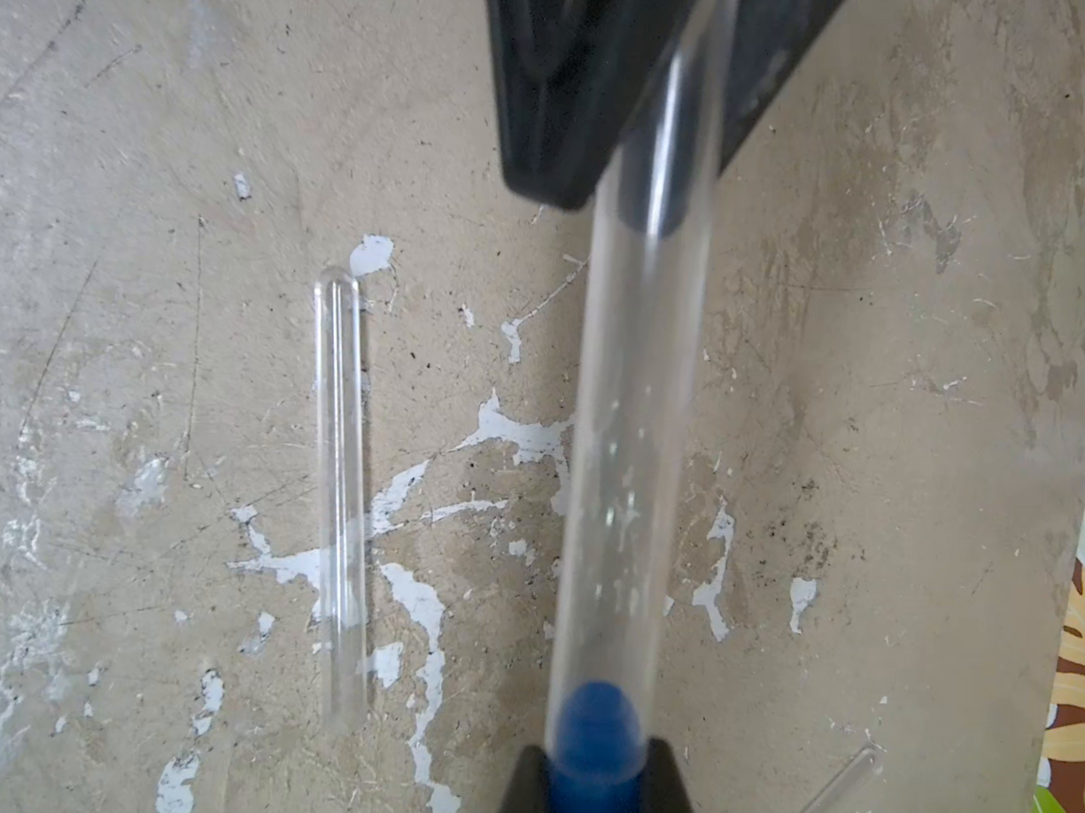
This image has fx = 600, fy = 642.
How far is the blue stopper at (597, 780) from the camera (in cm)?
8.2
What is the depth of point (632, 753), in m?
0.081
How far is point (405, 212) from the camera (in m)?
0.215
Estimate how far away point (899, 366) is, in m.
0.356
